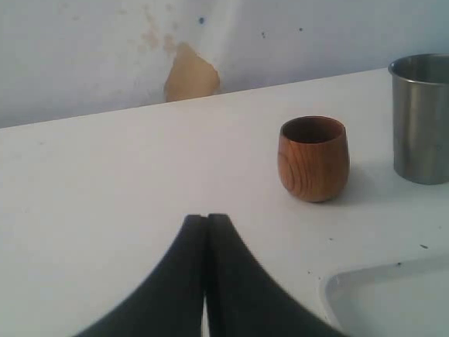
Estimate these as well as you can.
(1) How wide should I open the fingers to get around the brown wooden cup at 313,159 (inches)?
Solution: 2.8 inches
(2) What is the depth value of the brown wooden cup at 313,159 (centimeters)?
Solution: 37.8 centimeters
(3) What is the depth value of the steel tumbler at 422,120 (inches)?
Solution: 14.7 inches
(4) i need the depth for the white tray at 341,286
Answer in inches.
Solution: 12.4 inches
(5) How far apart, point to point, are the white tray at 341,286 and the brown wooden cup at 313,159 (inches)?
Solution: 4.6 inches
